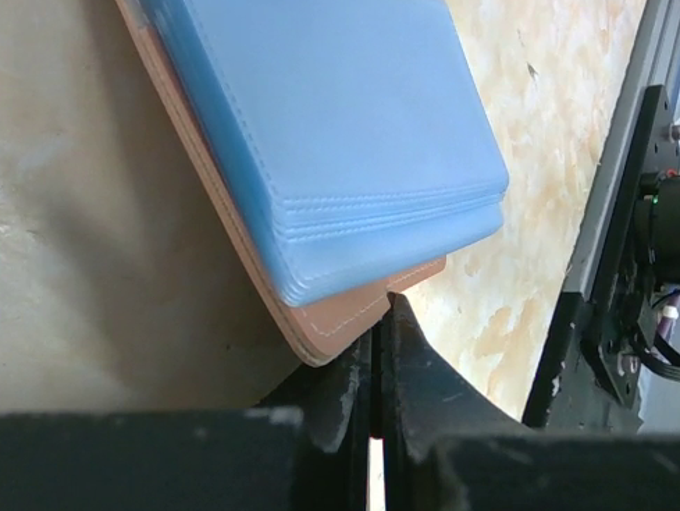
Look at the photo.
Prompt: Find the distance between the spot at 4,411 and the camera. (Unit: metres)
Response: Its depth is about 0.096 m.

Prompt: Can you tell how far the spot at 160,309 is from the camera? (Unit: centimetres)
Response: Close to 11.4 cm.

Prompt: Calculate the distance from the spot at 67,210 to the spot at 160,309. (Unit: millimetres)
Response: Just about 25 mm.

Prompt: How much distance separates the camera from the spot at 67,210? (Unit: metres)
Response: About 0.100 m.

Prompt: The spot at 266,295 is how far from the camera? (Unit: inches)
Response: Close to 3.5 in.

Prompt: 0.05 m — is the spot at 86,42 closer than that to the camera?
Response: Nope

